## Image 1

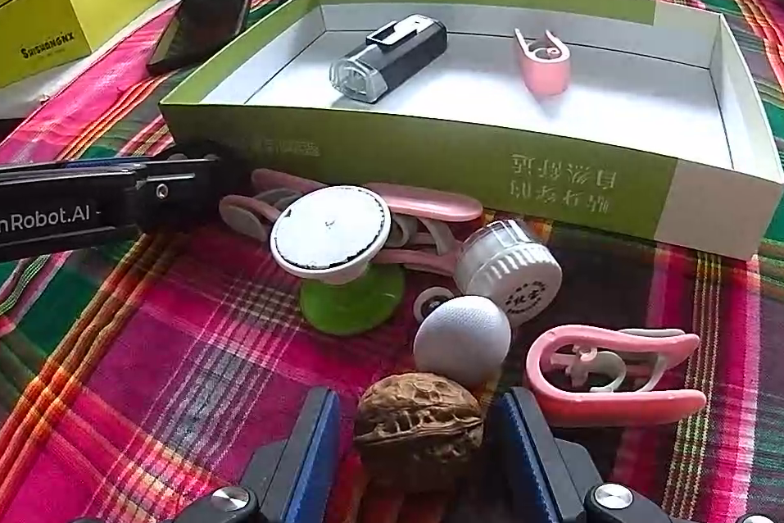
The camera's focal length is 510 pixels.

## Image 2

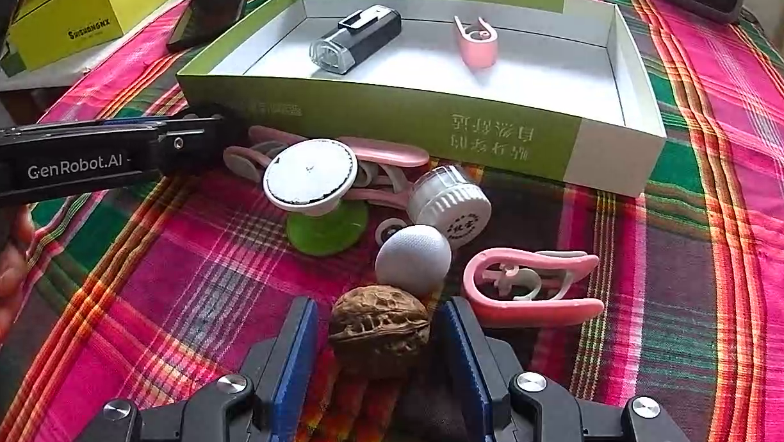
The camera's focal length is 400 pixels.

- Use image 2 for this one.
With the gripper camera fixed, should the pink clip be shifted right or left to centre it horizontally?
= left
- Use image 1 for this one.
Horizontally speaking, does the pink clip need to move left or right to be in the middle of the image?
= left
